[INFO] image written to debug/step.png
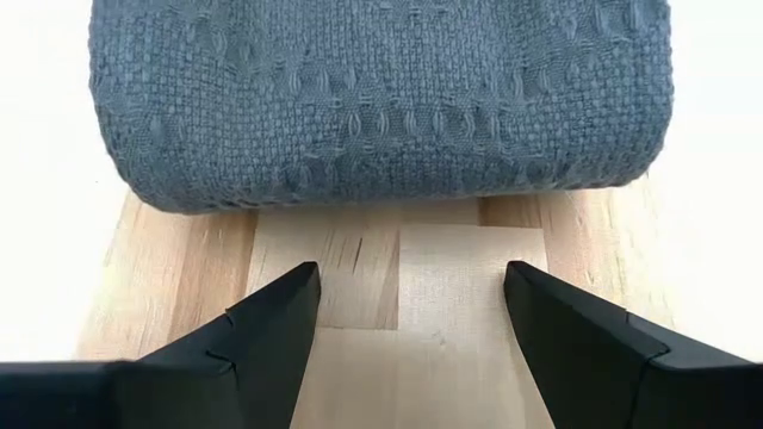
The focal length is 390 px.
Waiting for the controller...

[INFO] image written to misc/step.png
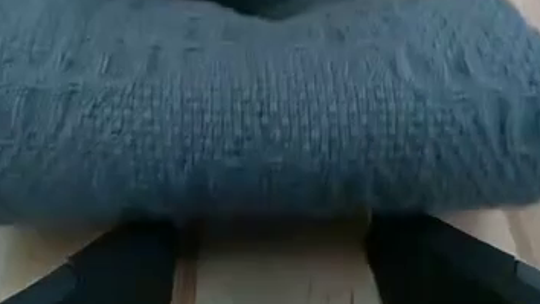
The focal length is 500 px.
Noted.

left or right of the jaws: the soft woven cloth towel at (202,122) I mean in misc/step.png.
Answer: left
